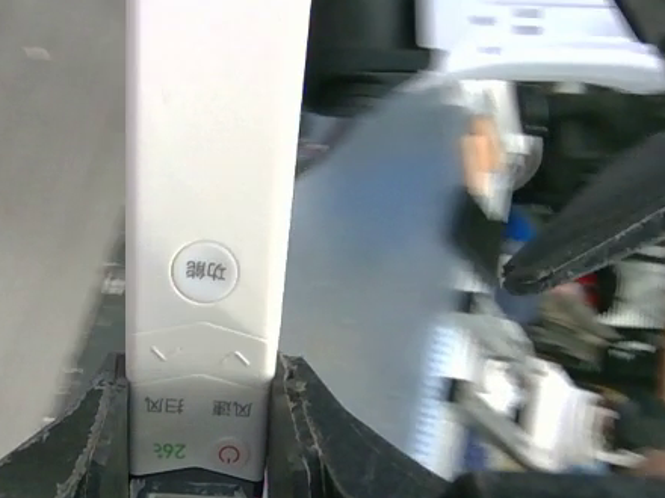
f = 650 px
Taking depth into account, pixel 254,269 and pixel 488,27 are 35.5 cm apart.
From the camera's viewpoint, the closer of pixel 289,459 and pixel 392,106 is pixel 289,459.
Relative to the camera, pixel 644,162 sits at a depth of 17.1 cm.
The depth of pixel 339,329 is 61.1 cm.
